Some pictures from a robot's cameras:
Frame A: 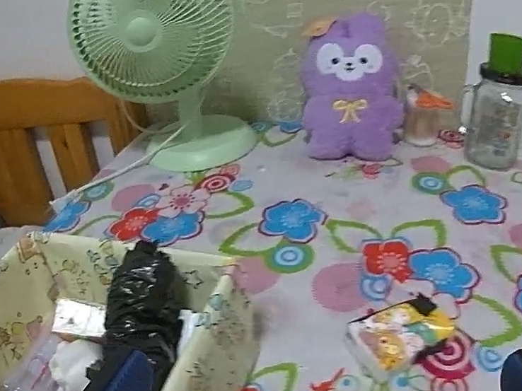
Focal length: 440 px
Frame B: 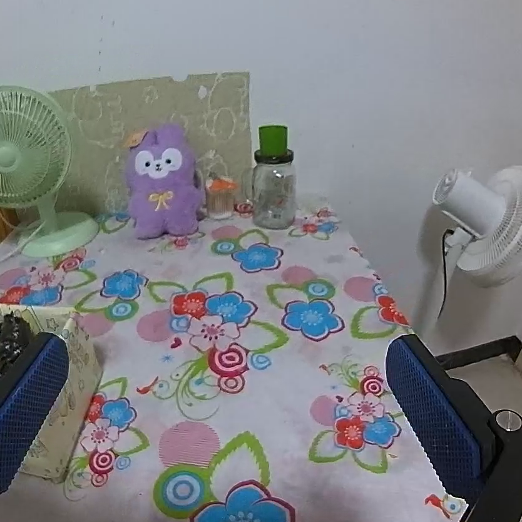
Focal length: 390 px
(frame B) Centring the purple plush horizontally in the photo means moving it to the right.
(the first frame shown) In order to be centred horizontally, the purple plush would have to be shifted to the left.
